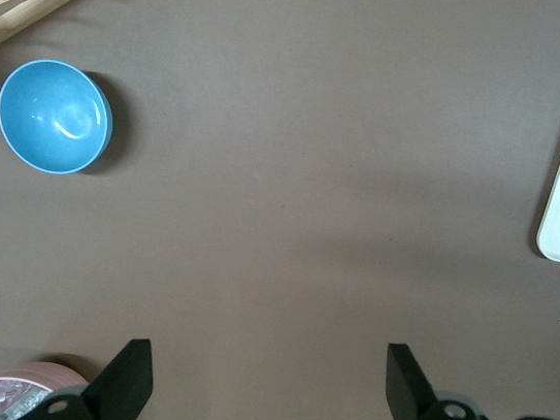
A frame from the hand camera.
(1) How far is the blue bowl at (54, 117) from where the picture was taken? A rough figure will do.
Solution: 53cm.
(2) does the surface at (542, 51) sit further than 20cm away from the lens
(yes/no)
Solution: Yes.
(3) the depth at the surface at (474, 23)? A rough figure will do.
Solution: 49cm.
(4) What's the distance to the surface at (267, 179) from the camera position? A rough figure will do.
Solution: 55cm.
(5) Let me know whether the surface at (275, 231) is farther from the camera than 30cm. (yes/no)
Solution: Yes.
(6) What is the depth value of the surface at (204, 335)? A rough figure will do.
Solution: 60cm.
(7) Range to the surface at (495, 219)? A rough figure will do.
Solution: 54cm.
